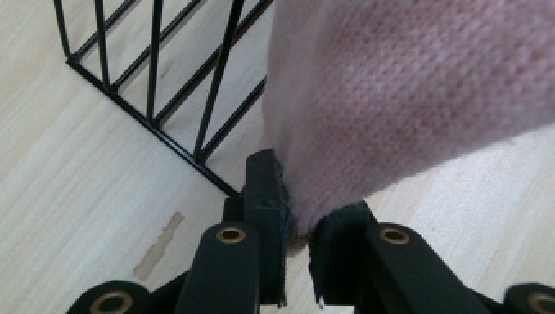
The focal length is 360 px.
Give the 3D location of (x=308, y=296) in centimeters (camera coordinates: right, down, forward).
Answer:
(1.6, 7.1, 18.1)

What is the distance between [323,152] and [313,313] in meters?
0.130

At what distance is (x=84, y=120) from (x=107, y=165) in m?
0.031

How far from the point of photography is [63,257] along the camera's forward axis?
0.588 feet

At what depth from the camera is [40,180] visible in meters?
0.187

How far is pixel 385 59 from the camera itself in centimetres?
6.3

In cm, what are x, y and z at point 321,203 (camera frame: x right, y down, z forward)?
(1.0, 1.1, 8.2)

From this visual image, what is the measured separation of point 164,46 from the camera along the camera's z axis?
20.7 cm

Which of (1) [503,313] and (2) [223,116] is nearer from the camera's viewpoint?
(1) [503,313]

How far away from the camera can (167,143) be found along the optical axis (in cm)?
19.2

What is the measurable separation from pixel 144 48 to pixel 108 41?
0.074 ft

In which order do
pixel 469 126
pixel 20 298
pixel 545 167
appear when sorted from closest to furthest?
pixel 469 126, pixel 20 298, pixel 545 167

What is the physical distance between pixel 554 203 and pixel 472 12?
192 millimetres

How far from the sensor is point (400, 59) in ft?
0.201

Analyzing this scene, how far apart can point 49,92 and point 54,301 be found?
4.55 inches

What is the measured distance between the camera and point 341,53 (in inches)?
2.71

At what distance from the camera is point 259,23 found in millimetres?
212

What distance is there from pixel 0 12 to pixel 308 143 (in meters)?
0.235

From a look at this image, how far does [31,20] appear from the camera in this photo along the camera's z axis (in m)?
0.207

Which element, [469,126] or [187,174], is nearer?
[469,126]

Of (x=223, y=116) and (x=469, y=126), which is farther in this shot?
(x=223, y=116)

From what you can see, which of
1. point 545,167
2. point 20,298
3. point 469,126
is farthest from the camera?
point 545,167

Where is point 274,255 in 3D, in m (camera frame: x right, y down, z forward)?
(-0.001, 0.023, 0.082)
